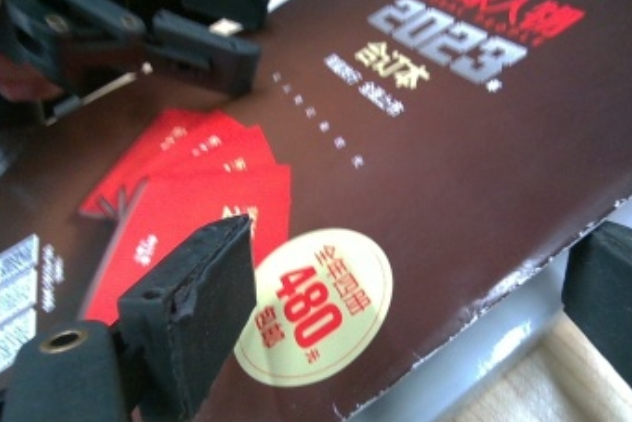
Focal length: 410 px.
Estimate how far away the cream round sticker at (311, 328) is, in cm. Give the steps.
Actual size ≈ 4.4 cm
Edge pixels: (296, 386), (338, 229)
Apparent size = √((338 - 296)² + (386 - 229)²) = 163 px
Depth = focal length · actual size / apparent size = 410 · 4.4 / 163 = 11.1 cm
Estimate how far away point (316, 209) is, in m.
0.127
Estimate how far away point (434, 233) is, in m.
0.111
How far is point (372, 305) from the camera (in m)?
0.103
